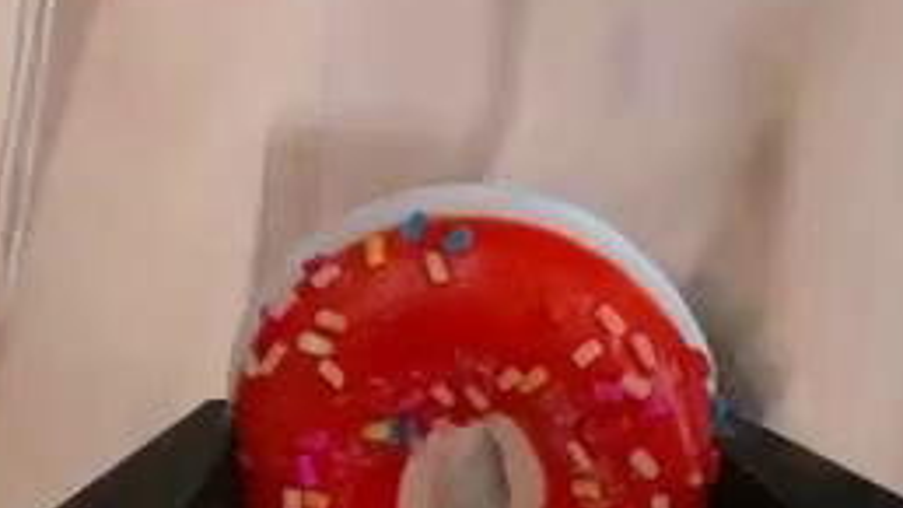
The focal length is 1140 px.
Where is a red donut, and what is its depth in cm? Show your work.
Position in the image: (470, 383)
Edges: (246, 485), (705, 485)
Span in pixels = 705 - 246 = 459 px
Real span ≈ 3.6 cm
Depth = focal length · real span / span in pixels = 1140 · 3.6 / 459 = 8.9 cm
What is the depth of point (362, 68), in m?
0.203
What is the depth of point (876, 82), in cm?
18.7
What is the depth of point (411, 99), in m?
0.200
